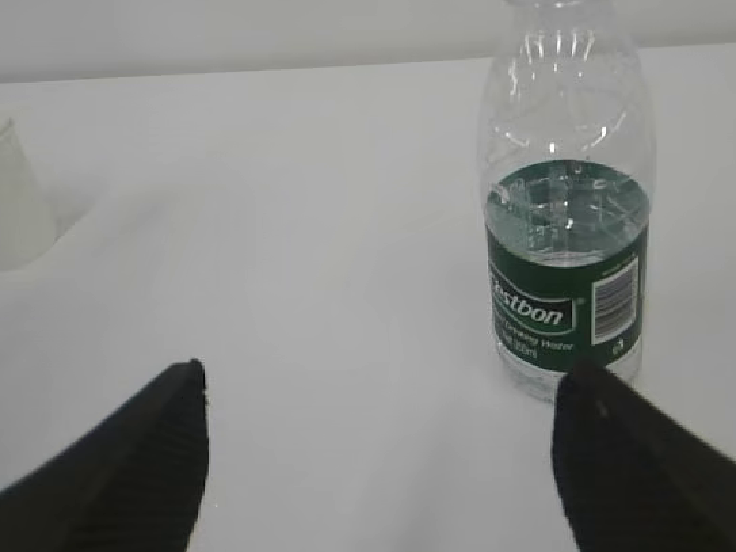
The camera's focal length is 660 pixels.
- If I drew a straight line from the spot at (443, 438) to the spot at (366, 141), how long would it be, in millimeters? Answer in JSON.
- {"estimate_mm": 253}
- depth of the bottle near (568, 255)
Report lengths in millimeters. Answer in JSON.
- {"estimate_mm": 223}
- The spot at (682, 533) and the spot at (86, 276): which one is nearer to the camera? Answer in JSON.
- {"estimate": "spot at (682, 533)"}
